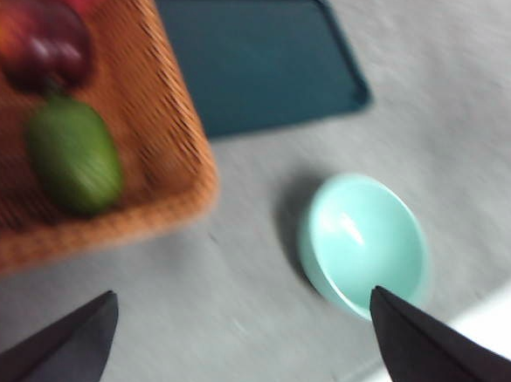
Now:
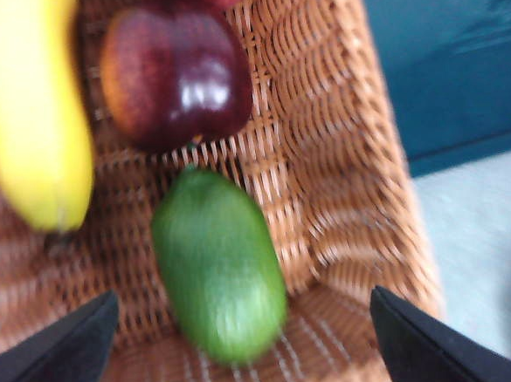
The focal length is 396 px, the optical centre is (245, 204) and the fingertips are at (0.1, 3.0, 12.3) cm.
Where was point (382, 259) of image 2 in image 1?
[182, 153]
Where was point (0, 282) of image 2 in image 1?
out of view
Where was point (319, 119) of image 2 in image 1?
[143, 83]
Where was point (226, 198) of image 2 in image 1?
[79, 107]
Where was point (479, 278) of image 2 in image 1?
[258, 202]
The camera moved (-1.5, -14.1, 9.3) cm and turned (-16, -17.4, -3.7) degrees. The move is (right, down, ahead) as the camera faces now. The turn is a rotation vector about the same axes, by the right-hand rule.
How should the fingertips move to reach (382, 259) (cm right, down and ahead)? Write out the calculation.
Same point in image 1: (182, 153)
Lens distortion: small
With the camera's turn undone = (182, 153) rotated by (16, 17.4, 3.7) degrees = (311, 32)
Parallax in y = 32 - 259 = -227 px
Pixels from centre = 32 - 204 = -172 px
Depth = (focal length * move down - pixels from centre * move ahead) / parallax = (396 * (-14.1) - (-172) * 9.3) / (-227) = (-5583.6 - (-1599.6)) / (-227) = -3984 / (-227) = 17.6 cm
Right of the camera = (x - centre x) * depth / focal length = (382 - 245) * 17.6 / 396 = 6.1 cm
Down from the camera = (y - centre y) * depth / focal length = (259 - 204) * 17.6 / 396 = 2.4 cm
Offset = (right, down, depth) - fingertips = (6.1, 2.4, 17.6) - (0.1, 3.0, 12.3) = (6.0, -0.6, 5.3) cm
Between the fingers? no
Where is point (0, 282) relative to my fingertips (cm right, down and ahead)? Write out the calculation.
Same point in image 1: out of view, so can't triangulate
Depth ≈ 17.1 cm
Right of the camera = (x - centre x) * depth / focal length = (0 - 245) * 17.1 / 396 = -10.6 cm
Down from the camera = (y - centre y) * depth / focal length = (282 - 204) * 17.1 / 396 = 3.4 cm
Offset = (right, down, depth) - fingertips = (-10.6, 3.4, 17.1) - (0.1, 3.0, 12.3) = (-10.7, 0.4, 4.8) cm
Between the fingers? no
